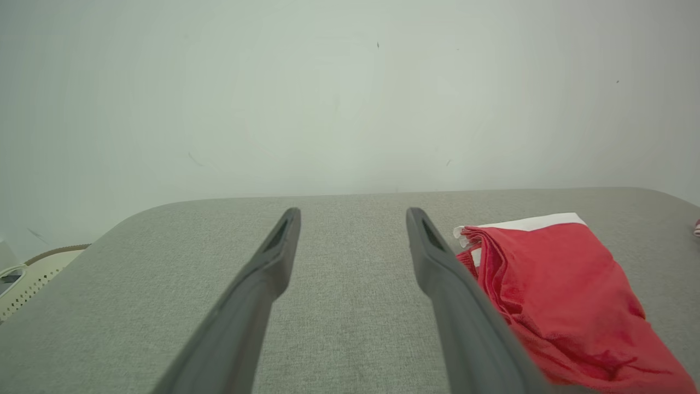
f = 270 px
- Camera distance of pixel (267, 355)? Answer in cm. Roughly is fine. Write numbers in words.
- Twenty centimetres.
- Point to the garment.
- (563, 295)
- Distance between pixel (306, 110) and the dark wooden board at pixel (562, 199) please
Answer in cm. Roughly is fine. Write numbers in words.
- Dark wooden board not visible.
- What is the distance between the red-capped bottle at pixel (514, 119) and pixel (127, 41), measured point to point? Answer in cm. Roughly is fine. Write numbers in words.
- No red-capped bottle in view.
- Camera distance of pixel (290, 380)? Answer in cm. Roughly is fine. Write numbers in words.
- Eighteen centimetres.
